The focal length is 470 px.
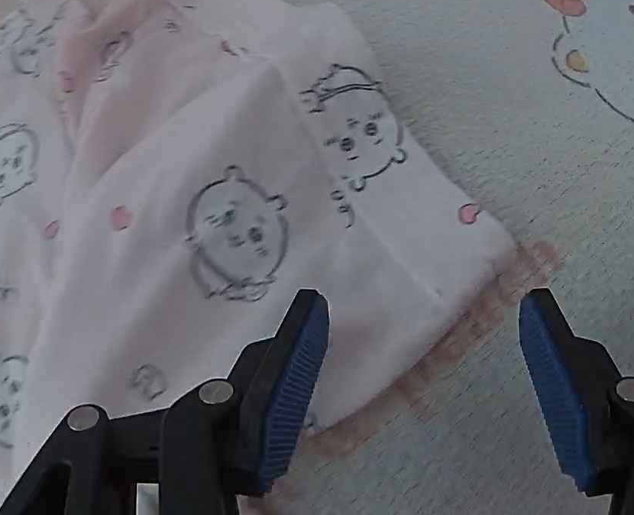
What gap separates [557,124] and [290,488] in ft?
0.60

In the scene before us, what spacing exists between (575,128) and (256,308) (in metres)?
0.15

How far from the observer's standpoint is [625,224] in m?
0.17

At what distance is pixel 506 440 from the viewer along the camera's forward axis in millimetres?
146

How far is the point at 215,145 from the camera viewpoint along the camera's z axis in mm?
159

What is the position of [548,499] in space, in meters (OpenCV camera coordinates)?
(0.075, 0.090, 0.138)

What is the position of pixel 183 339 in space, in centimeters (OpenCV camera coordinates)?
(-4.7, 2.9, 15.9)

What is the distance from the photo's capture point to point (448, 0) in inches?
8.09

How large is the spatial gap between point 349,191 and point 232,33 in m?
0.10

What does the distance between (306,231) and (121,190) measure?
0.07 metres

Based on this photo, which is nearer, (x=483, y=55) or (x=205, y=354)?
(x=205, y=354)

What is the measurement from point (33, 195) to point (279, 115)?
11.9 cm

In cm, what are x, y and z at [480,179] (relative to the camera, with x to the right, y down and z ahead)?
(6.4, -3.0, 17.6)

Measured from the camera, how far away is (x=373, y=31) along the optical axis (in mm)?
200

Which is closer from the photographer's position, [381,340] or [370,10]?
[381,340]

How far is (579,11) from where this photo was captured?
0.20 m

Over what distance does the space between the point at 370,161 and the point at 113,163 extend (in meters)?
0.11

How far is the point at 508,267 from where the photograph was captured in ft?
0.54

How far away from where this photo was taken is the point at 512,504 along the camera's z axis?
13.9cm

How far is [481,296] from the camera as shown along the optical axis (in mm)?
163
